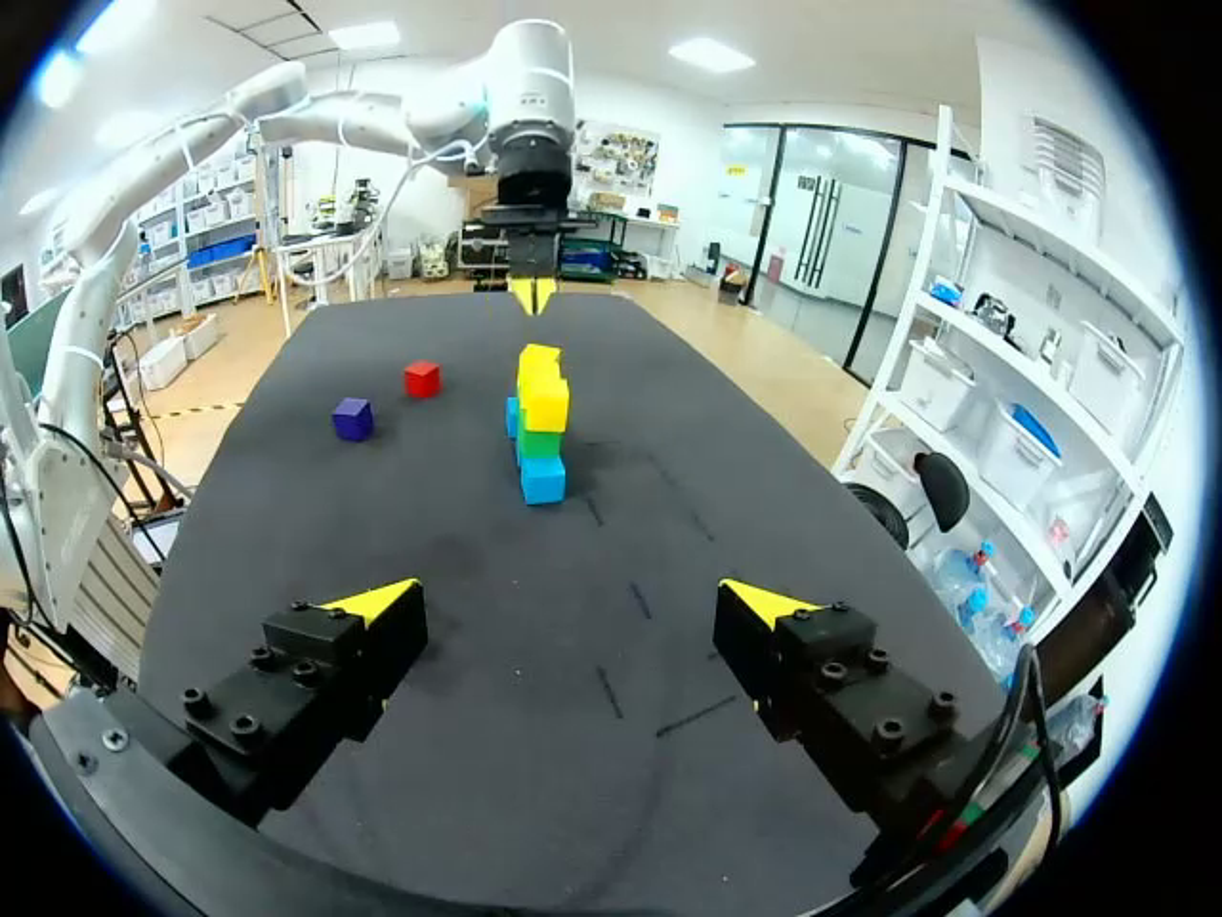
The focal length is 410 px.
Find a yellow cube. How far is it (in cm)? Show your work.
Position in the image: (545, 396)
Edges: (545, 375), (545, 430)
Apparent span = 430 - 375 = 55 px
Real span ≈ 4.2 cm
Depth = focal length · real span / apparent span = 410 · 4.2 / 55 = 31.3 cm
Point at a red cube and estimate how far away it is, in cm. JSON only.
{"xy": [422, 377], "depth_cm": 41.3}
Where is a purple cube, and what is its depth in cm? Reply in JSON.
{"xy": [354, 415], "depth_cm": 33.7}
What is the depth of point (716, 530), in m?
0.320
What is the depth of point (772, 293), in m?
3.807
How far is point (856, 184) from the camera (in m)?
2.436
